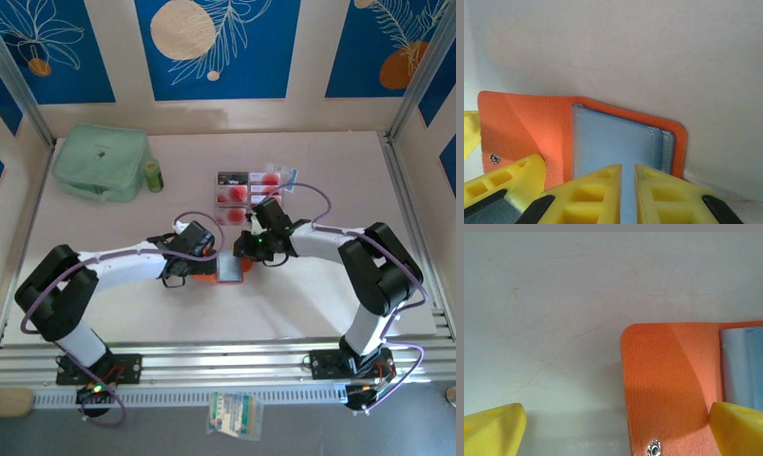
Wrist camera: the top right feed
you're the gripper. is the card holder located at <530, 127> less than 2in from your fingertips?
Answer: No
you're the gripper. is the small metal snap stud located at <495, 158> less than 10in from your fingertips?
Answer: Yes
